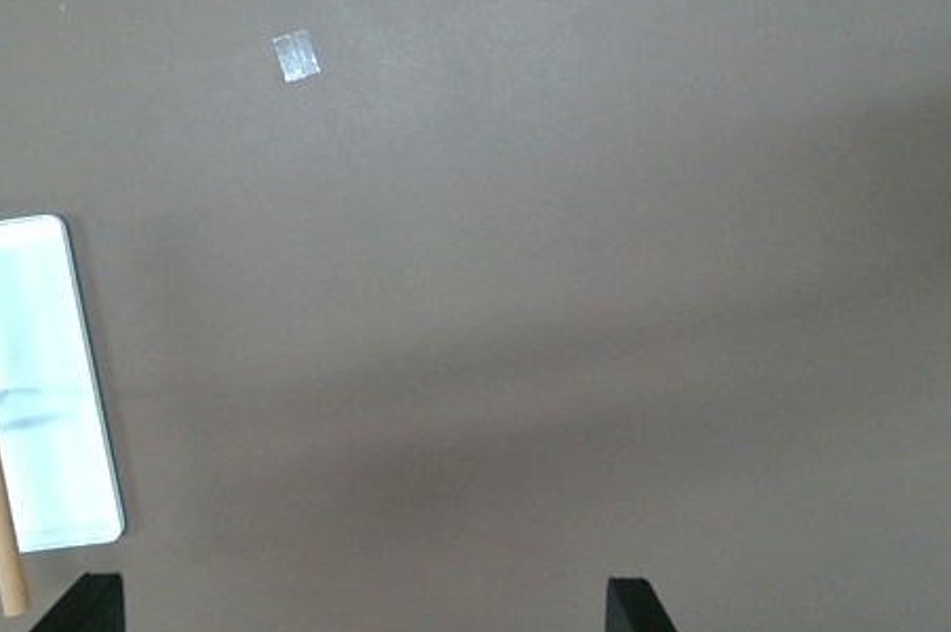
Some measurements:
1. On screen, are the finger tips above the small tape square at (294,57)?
No.
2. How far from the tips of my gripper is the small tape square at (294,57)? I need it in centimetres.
Approx. 44.8 cm.
